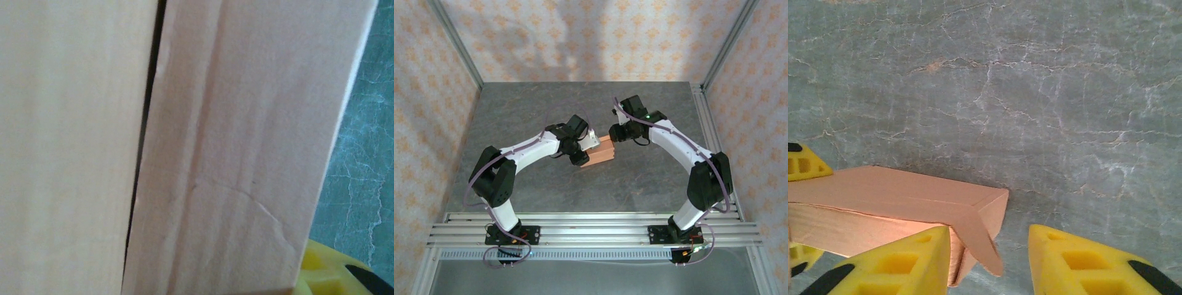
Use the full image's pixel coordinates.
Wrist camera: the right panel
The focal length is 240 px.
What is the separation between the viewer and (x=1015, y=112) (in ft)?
0.768

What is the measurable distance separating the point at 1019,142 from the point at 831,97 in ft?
0.746

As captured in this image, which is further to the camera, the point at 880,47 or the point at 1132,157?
the point at 880,47

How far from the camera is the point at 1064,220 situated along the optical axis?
0.218 m

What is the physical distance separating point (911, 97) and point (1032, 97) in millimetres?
128

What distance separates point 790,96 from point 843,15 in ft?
0.390

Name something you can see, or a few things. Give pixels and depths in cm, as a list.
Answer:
- box (892, 193): 15.9 cm

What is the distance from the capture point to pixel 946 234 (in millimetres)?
86

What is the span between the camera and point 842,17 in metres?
0.286

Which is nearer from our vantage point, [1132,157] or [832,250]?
[832,250]

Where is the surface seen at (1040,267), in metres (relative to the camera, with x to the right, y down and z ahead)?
(0.017, 0.039, 0.077)

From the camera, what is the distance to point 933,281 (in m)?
0.069

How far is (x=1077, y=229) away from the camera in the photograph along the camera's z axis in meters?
0.215

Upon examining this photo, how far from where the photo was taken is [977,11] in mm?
250

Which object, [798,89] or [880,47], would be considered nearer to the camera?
[880,47]

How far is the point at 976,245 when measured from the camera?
0.125m

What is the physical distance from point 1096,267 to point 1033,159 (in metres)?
0.160

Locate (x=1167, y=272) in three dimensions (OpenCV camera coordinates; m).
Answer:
(0.149, 0.105, 0.198)
